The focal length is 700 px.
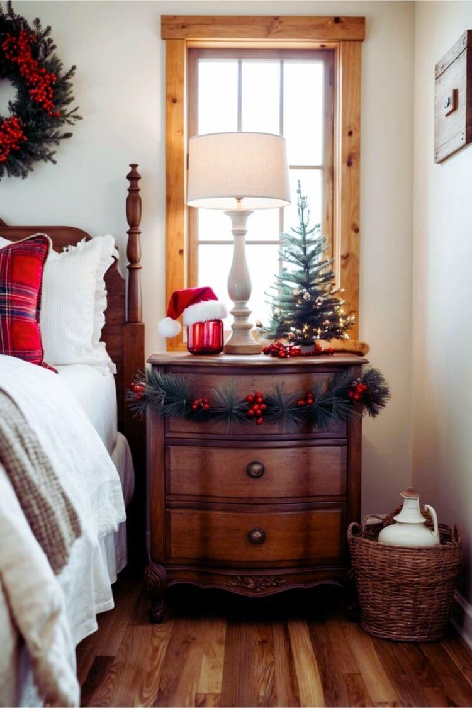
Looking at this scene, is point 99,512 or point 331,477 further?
point 331,477

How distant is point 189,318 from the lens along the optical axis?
7.72 feet

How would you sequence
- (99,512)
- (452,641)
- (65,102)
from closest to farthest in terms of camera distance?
1. (99,512)
2. (452,641)
3. (65,102)

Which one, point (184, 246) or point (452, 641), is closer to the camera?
point (452, 641)

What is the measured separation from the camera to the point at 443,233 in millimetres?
2412

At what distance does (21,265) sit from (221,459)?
866 millimetres

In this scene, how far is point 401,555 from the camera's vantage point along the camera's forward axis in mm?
2039

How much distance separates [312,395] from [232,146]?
875 mm

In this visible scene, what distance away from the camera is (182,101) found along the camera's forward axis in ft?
9.04

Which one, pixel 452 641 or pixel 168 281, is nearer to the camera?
pixel 452 641

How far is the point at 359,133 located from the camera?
2.75 m

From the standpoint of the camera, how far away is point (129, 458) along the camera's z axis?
8.64 feet

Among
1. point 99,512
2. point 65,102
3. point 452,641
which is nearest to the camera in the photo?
point 99,512

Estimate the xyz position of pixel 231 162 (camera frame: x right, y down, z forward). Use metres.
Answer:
(-0.01, -0.64, 2.32)

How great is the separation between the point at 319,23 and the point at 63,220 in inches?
50.1

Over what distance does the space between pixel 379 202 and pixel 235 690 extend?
73.6 inches

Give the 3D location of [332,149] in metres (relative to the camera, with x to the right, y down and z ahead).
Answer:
(0.40, -0.84, 2.87)

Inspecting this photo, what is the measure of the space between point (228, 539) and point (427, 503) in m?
0.83

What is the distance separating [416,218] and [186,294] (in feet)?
3.26

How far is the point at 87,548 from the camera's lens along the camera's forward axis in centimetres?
155

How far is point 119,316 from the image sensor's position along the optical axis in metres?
2.75

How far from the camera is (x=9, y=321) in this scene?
82.2 inches

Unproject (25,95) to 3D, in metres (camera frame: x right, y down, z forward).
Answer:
(-0.82, -1.00, 2.70)
